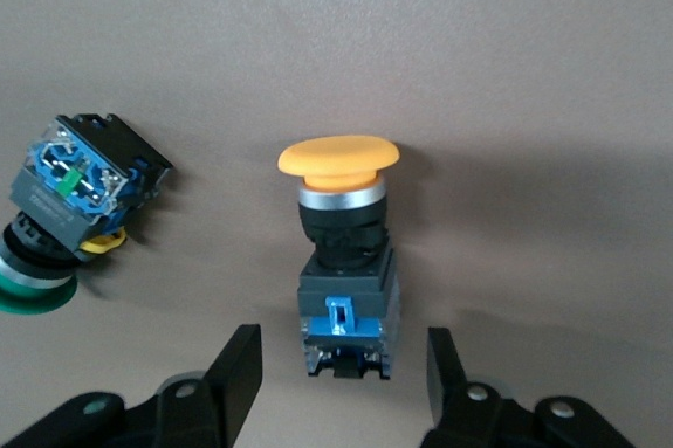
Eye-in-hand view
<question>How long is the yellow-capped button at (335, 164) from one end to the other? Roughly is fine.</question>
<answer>Approximately 4 cm.</answer>
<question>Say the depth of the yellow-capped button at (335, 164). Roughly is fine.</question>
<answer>About 14 cm from the camera.</answer>
